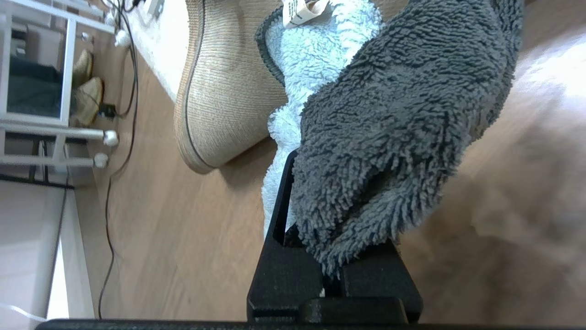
1. For this image, determine the depth of the point at [529, 96].
1) 207 mm
2) 627 mm
3) 360 mm
4) 119 mm
1
2. For this image, determine the depth of the point at [550, 103].
1) 199 mm
2) 58 mm
3) 132 mm
4) 88 mm
1
3. For this image, determine the depth of the point at [35, 143].
1) 2174 mm
2) 475 mm
3) 1016 mm
4) 4649 mm
3
4. For this image, determine the depth of the point at [128, 182].
1) 404 mm
2) 844 mm
2
